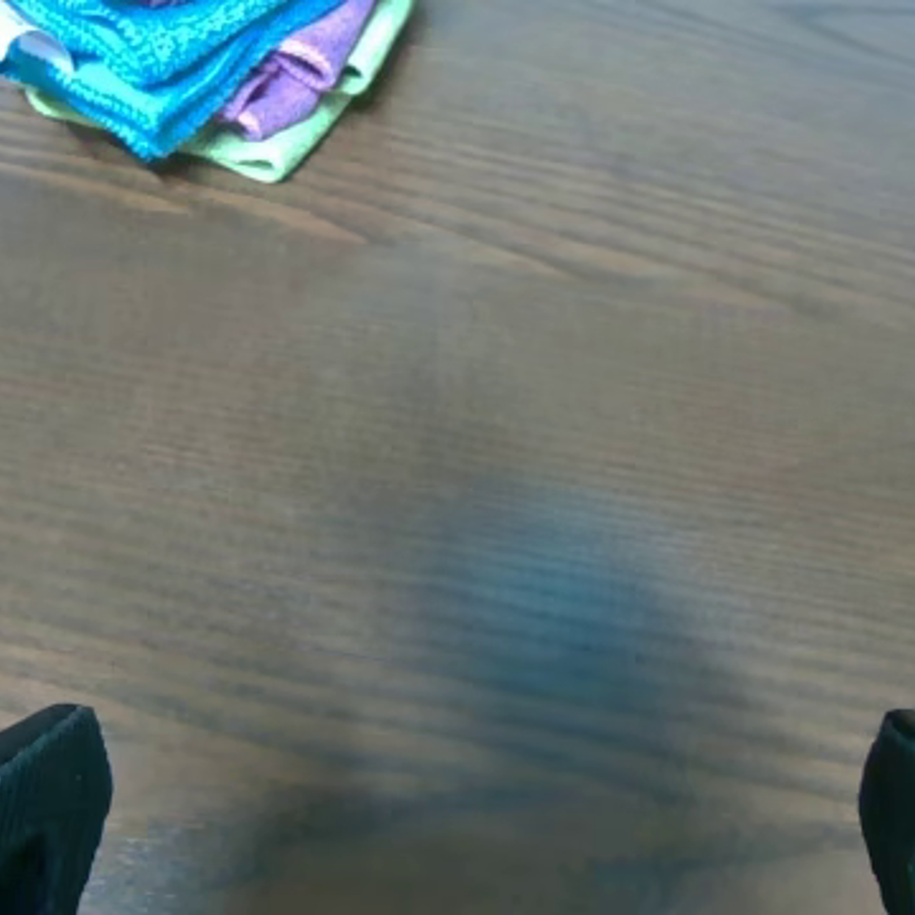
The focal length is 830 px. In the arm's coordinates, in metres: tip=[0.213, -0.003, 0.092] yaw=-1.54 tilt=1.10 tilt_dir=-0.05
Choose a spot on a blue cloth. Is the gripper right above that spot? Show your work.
Blue cloth: pixel (153, 115)
Where the gripper would land: (399, 896)
Gap right in the picture ≈ -0.095 m
Gap up in the picture ≈ 0.212 m
Picture right, in the arm's axes = (cos(yaw), sin(yaw)) = (cos(-1.54), sin(-1.54)) = (0.031, -1.000)
Picture up, in the arm's axes = (-sin(yaw), cos(yaw)) = (1.000, 0.031)
Move = gap right * picture right + gap up * picture up = -0.095 * (0.031, -1.000) + 0.212 * (1.000, 0.031) = (0.209, 0.102) m
Target = tip + move = (0.213, -0.003) + (0.209, 0.102) = (0.422, 0.099) m
Length of the move = sqrt(0.209^2 + 0.102^2) = 0.233 m
Lined up (within 0.02 m)? 0.233 >= 0.02, so no
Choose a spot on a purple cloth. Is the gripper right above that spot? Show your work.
Purple cloth: pixel (278, 97)
Where the gripper would land: (399, 896)
Gap right in the picture ≈ -0.061 m
Gap up in the picture ≈ 0.249 m
Picture right, in the arm's axes = (cos(yaw), sin(yaw)) = (cos(-1.54), sin(-1.54)) = (0.031, -1.000)
Picture up, in the arm's axes = (-sin(yaw), cos(yaw)) = (1.000, 0.031)
Move = gap right * picture right + gap up * picture up = -0.061 * (0.031, -1.000) + 0.249 * (1.000, 0.031) = (0.247, 0.069) m
Target = tip + move = (0.213, -0.003) + (0.247, 0.069) = (0.460, 0.066) m
Length of the move = sqrt(0.247^2 + 0.069^2) = 0.256 m
Lined up (within 0.02 m)? 0.256 >= 0.02, so no
